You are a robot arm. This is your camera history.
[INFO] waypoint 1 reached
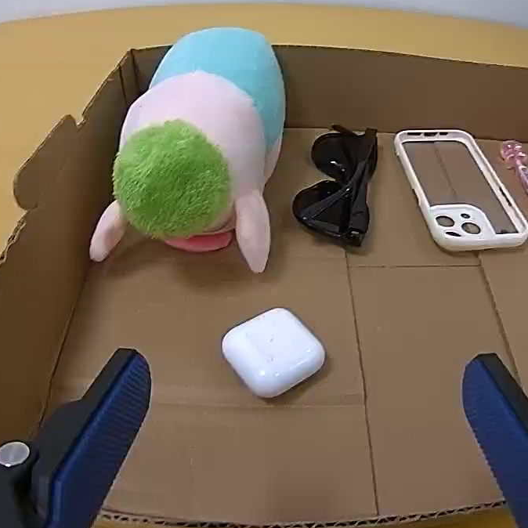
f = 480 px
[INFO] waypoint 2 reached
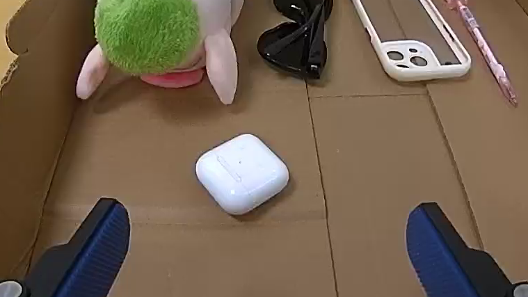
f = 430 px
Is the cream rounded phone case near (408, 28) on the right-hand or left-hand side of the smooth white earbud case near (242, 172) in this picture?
right
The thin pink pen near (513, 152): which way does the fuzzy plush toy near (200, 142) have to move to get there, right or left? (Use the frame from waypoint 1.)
right
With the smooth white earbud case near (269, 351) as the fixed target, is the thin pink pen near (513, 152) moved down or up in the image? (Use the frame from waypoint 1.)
down
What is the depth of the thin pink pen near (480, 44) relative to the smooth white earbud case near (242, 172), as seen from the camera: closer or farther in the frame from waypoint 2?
farther
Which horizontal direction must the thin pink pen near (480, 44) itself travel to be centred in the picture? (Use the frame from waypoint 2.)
left
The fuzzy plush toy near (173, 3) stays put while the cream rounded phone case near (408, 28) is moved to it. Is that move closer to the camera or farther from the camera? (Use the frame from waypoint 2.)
closer
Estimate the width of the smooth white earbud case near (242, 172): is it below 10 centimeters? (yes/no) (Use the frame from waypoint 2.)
yes
